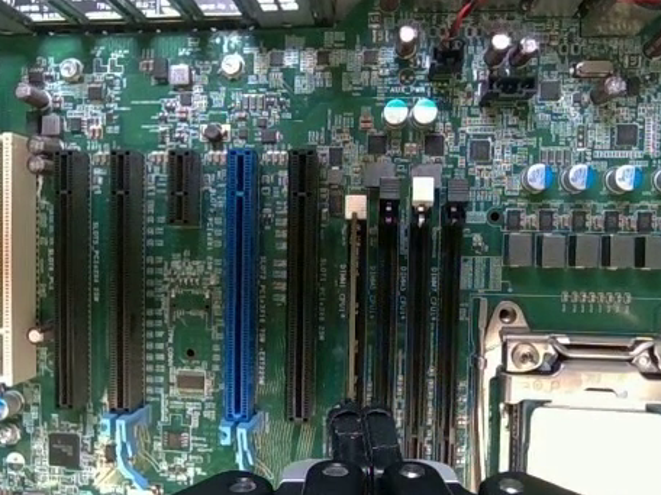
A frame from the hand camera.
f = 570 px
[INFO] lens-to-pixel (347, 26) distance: 19 centimeters
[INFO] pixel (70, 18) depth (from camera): 19 centimeters
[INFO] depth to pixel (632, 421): 18 centimeters
